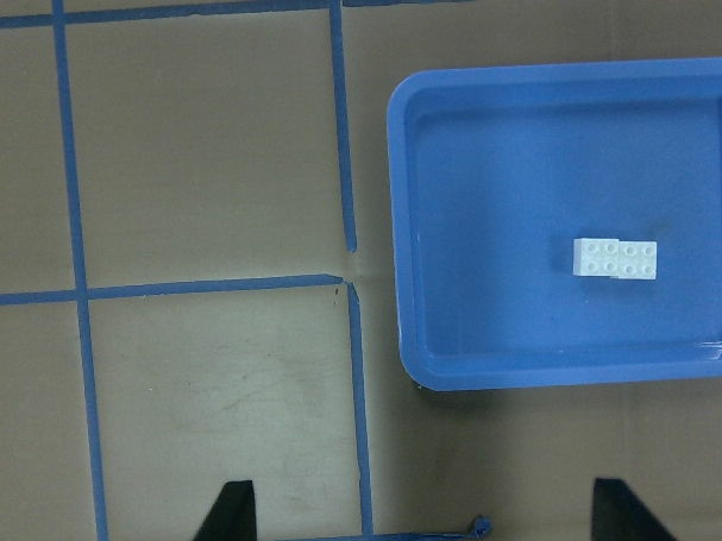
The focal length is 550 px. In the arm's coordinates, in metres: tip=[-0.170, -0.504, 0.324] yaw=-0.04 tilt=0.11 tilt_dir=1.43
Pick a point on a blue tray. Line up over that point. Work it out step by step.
Blue tray: pixel (516, 161)
Where the gripper would land: (398, 353)
Error right in the picture ≈ 0.110 m
Error up in the picture ≈ 0.165 m
Picture right, in the arm's axes = (cos(yaw), sin(yaw)) = (cos(-0.04), sin(-0.04)) = (0.999, -0.040)
Picture up, in the arm's axes = (-sin(yaw), cos(yaw)) = (0.040, 0.999)
Move = error right · picture right + error up · picture up = 0.110 · (0.999, -0.040) + 0.165 · (0.040, 0.999) = (0.116, 0.160) m
Goal = tip + move = (-0.170, -0.504) + (0.116, 0.160) = (-0.054, -0.344) m
Length of the move = √(0.116² + 0.160²) = 0.198 m
Lined up to begin with (within 0.02 m)? 0.198 ≥ 0.02, so no
